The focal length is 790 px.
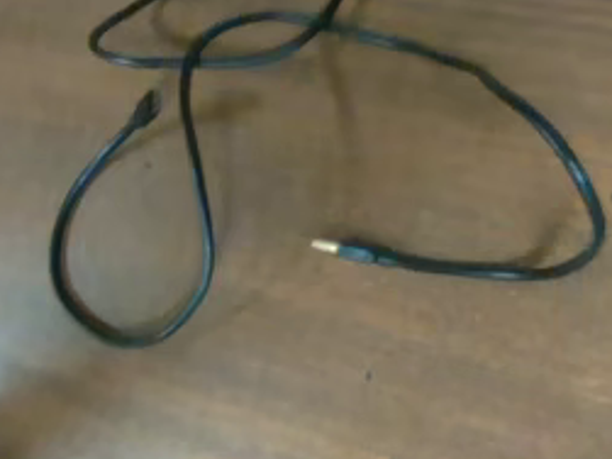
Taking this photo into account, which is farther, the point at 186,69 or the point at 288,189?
the point at 186,69

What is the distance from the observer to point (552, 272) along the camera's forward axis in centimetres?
36.4

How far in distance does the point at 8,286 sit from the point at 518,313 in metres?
0.30

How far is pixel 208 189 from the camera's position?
1.488 feet

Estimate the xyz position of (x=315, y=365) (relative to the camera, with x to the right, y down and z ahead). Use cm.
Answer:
(0.6, 6.9, 39.9)

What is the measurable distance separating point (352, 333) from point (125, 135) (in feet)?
0.63

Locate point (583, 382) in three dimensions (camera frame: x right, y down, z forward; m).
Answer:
(0.125, 0.069, 0.347)

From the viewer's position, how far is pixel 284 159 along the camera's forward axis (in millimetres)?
440

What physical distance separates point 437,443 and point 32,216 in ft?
0.94

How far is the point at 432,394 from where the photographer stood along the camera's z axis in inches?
14.64

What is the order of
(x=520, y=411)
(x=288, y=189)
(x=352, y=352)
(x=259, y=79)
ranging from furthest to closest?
1. (x=259, y=79)
2. (x=288, y=189)
3. (x=352, y=352)
4. (x=520, y=411)

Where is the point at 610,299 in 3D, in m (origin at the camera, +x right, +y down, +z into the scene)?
(0.139, 0.032, 0.353)

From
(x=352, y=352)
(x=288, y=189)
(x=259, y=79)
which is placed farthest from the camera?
(x=259, y=79)

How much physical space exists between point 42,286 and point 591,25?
0.34 meters

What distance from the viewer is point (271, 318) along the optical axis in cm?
41.5

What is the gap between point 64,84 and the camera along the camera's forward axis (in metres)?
0.52

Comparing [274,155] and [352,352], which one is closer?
[352,352]

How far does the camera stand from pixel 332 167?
427mm

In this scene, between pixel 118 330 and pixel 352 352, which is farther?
pixel 118 330

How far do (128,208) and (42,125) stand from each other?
3.70 inches

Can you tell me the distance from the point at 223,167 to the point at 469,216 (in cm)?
14.6

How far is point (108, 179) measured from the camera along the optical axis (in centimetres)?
48.3

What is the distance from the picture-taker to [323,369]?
0.40 m
